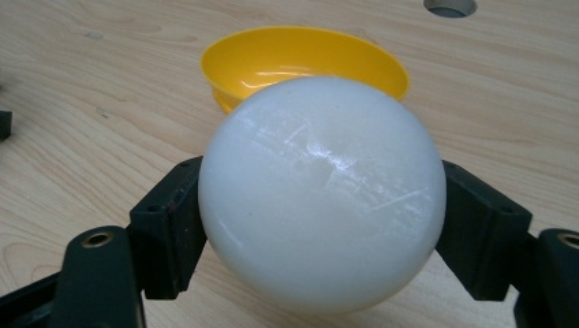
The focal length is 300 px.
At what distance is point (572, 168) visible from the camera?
0.187 m

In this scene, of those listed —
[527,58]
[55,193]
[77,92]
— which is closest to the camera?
[55,193]

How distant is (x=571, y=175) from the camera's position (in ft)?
0.604

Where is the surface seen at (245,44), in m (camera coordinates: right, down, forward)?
(-0.030, -0.081, 0.202)

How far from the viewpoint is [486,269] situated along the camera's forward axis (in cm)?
7.0

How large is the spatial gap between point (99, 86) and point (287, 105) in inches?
10.39

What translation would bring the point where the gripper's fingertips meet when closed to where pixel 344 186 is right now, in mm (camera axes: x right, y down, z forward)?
(4, -1, -42)

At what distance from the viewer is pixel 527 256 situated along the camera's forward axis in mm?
66

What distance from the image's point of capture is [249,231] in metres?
0.070

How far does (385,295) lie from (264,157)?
43mm

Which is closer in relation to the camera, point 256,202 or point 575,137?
point 256,202

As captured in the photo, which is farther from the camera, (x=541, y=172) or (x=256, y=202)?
(x=541, y=172)

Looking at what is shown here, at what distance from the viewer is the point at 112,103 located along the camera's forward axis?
0.255 meters

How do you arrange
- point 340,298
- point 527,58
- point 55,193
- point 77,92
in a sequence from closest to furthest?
point 340,298, point 55,193, point 527,58, point 77,92

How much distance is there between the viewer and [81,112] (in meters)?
0.252

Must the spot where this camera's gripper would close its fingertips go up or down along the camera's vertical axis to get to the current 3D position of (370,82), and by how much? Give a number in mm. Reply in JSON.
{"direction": "up", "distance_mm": 58}

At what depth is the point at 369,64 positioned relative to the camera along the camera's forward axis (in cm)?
18.6

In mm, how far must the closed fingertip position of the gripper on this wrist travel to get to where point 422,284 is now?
95

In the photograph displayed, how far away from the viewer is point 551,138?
20.0 cm

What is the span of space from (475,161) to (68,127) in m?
0.310

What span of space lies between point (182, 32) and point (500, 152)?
11.94 inches

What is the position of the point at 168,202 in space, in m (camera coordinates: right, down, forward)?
(-0.028, 0.009, 0.069)

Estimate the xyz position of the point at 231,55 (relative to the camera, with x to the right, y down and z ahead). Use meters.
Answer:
(-0.039, -0.074, 0.202)

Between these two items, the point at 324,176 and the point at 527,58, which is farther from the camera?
the point at 527,58

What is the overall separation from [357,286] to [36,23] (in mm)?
451

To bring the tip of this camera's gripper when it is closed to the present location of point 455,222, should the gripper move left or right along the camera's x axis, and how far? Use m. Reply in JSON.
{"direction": "right", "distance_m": 0.036}

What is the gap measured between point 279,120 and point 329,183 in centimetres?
2.0
